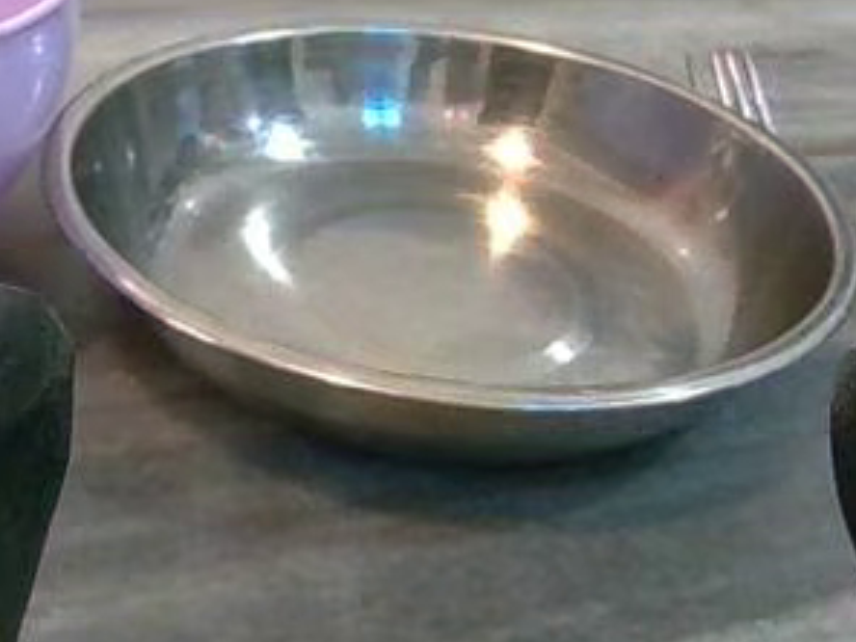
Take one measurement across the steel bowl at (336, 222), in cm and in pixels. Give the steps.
Physical size ≈ 14.8 cm
Edge pixels: (46, 179), (855, 301)
Apparent size = √((855 - 46)² + (301 - 179)²) = 818 px
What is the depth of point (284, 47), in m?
0.275
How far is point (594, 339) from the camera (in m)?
0.238
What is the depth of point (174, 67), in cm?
25.7
